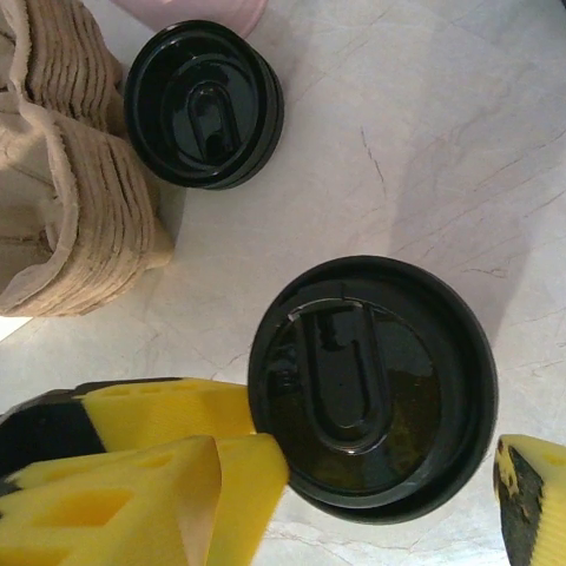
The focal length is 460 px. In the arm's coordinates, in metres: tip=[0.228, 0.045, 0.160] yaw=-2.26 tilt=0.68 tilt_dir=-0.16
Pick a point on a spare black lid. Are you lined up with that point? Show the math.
Spare black lid: pixel (202, 105)
Going straight down, the gripper lands at: (401, 430)
Offset right in the image ~ -0.143 m
Offset up in the image ~ 0.163 m
Image right, in the arm's axes = (cos(yaw), sin(yaw)) = (cos(-2.26), sin(-2.26)) = (-0.636, -0.772)
Image up, in the arm's axes = (-sin(yaw), cos(yaw)) = (0.772, -0.636)
Move = offset right * image right + offset up * image up = -0.143 * (-0.636, -0.772) + 0.163 * (0.772, -0.636) = (0.217, 0.007) m
Target = tip + move = (0.228, 0.045) + (0.217, 0.007) = (0.445, 0.052) m
Distance to move = sqrt(0.217**2 + 0.007**2) = 0.217 m
Lined up (within 0.02 m)? 0.217 >= 0.02, so no
